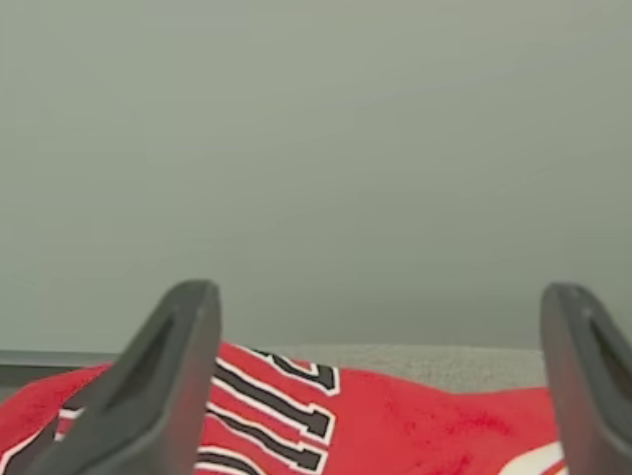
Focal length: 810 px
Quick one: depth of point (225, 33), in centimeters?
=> Estimated at 53.0 centimeters.
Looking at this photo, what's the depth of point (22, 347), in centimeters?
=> 77.7 centimeters from the camera.
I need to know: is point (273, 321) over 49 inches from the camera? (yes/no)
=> no
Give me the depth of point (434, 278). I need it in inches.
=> Maybe 24.6 inches.
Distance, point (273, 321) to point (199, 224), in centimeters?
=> They're about 11.3 centimeters apart.
